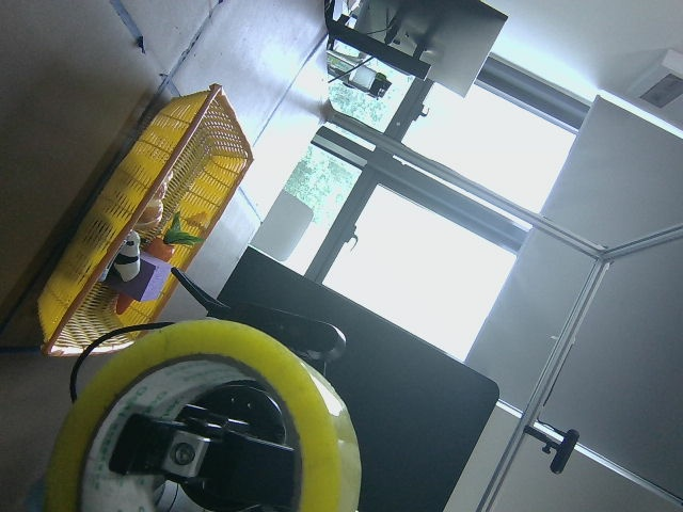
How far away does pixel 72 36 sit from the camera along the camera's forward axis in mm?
469

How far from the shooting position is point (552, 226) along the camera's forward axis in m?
1.427

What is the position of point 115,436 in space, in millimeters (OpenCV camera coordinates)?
(-92, 72, 202)

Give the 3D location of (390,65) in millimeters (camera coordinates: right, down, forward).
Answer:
(122, -493, 1264)

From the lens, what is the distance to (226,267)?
4.392 feet

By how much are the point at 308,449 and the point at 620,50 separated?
2.776m

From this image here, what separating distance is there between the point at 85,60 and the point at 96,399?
0.425m

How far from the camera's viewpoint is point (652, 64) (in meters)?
2.344

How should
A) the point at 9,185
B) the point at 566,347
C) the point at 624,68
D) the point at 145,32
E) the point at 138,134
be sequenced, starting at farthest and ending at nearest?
1. the point at 624,68
2. the point at 566,347
3. the point at 138,134
4. the point at 145,32
5. the point at 9,185

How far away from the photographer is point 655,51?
7.411ft

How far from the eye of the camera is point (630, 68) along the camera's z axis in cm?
244.7

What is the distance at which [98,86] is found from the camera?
537 millimetres

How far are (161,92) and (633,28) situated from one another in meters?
2.322

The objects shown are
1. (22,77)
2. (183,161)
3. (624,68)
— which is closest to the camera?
(22,77)

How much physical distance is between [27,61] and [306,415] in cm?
43.4

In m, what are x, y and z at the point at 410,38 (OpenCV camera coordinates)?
(0.177, -0.570, 1.284)

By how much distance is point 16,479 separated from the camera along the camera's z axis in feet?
2.694

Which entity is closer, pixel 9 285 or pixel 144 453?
pixel 144 453

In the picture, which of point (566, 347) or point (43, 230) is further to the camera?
point (566, 347)

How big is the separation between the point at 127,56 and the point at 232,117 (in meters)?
0.193

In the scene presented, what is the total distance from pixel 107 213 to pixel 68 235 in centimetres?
5.7

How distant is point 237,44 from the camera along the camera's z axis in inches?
30.50

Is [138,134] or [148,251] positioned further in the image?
[148,251]
